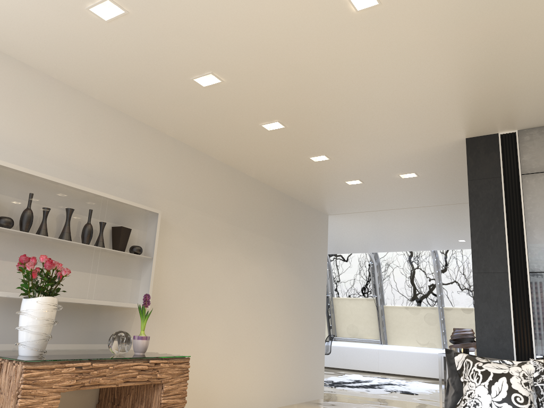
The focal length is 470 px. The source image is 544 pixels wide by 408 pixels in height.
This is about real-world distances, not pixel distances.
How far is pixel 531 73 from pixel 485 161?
1.16 meters

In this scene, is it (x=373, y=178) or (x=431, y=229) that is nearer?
(x=373, y=178)

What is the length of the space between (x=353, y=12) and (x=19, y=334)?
291cm

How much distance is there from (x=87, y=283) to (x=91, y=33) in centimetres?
191

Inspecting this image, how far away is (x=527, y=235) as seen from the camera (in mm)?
4094

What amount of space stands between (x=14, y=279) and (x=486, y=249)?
12.6ft

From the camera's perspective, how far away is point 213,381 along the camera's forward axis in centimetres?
519

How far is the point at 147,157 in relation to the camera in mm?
4666

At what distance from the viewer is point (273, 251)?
254 inches

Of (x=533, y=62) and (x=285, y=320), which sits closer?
(x=533, y=62)

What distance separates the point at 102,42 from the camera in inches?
132

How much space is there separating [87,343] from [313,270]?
161 inches

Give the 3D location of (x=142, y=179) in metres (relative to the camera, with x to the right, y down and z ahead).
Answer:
(-1.26, -0.24, 4.58)

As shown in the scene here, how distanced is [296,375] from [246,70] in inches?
182

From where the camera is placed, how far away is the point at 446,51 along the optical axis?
10.6 ft

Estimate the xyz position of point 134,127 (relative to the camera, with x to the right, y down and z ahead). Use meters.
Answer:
(-1.33, -0.74, 4.56)

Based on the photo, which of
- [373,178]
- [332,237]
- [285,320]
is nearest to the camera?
[373,178]

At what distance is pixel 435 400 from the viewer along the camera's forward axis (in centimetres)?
771

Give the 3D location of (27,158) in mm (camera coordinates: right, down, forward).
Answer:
(-1884, -350, 3627)

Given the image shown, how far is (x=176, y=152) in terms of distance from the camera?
5.02 meters

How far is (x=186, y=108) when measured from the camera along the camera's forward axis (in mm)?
4289

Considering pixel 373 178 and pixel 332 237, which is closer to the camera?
pixel 373 178

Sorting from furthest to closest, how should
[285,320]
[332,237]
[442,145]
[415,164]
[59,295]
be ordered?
[332,237] > [285,320] > [415,164] > [442,145] > [59,295]
